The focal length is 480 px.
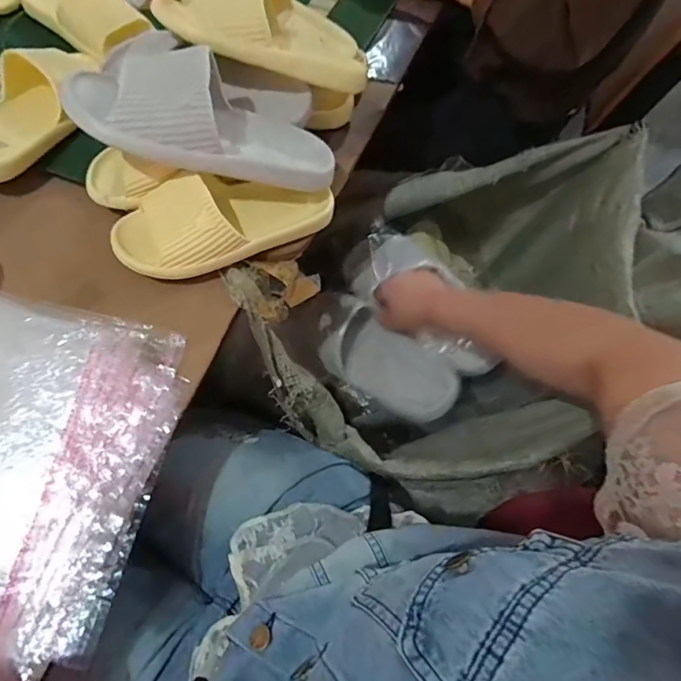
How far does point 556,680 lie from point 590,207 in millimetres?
661

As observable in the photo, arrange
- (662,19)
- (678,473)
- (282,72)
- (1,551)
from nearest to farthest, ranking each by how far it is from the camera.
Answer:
(678,473)
(1,551)
(282,72)
(662,19)

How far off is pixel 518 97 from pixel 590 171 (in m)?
0.189

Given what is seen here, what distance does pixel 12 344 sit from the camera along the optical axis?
1.372ft

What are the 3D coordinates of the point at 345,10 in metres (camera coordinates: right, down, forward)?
(0.002, -0.574, 0.861)

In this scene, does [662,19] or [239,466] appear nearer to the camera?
[239,466]

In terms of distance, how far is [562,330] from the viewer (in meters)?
0.442

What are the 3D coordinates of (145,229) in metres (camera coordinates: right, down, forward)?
(-0.215, -0.121, 0.503)

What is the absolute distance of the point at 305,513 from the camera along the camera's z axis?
0.505 metres

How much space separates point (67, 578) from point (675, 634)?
403mm

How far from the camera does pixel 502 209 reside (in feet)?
2.917

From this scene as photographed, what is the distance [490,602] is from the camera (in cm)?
23.7

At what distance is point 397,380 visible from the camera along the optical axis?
0.652 meters

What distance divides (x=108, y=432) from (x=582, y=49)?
804 mm

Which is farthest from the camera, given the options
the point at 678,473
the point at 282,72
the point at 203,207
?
the point at 282,72

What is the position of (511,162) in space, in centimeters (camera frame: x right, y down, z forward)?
(24.0, -25.5, 73.4)

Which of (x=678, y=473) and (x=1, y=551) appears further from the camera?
(x=1, y=551)

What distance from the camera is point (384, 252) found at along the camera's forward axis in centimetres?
72.0

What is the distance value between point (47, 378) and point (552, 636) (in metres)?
0.415

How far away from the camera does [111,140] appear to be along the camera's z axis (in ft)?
1.476

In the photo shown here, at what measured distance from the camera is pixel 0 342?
16.48 inches

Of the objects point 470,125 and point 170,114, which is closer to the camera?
point 170,114

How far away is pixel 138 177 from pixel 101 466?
1.064ft
